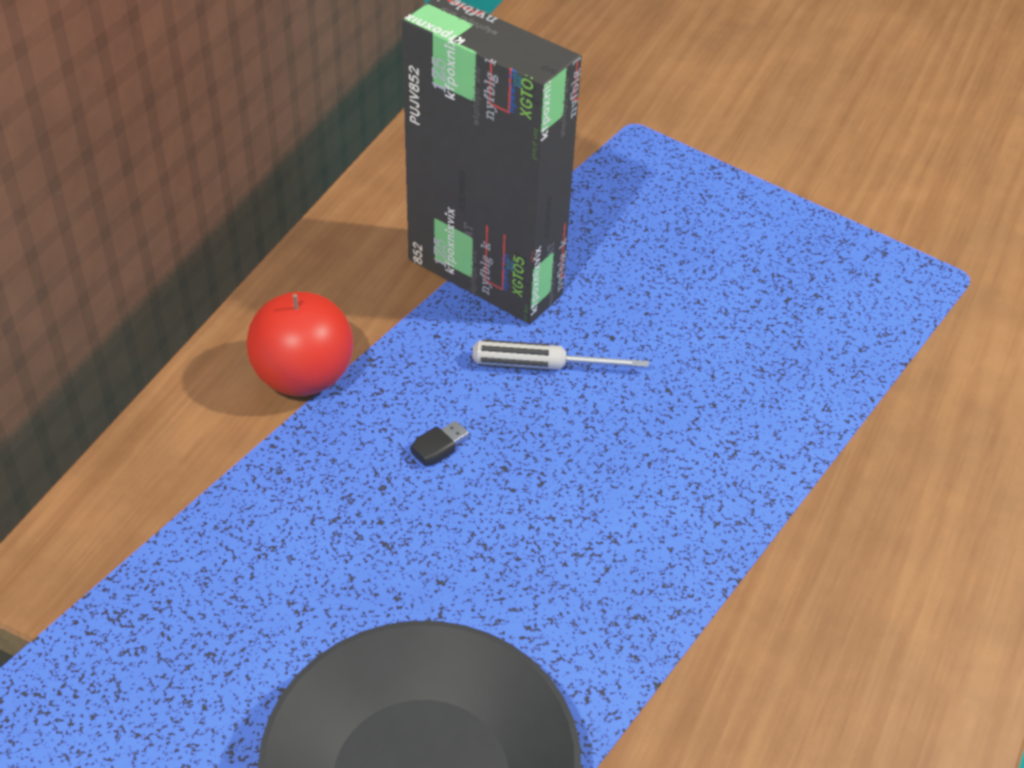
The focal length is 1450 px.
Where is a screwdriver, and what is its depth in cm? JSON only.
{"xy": [534, 356], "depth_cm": 85.8}
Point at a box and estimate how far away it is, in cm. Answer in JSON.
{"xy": [488, 154], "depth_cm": 82.3}
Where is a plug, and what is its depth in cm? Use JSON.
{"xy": [438, 443], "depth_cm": 81.3}
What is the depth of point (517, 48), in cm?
78.4
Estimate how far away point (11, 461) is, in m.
1.23
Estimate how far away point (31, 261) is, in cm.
116.0
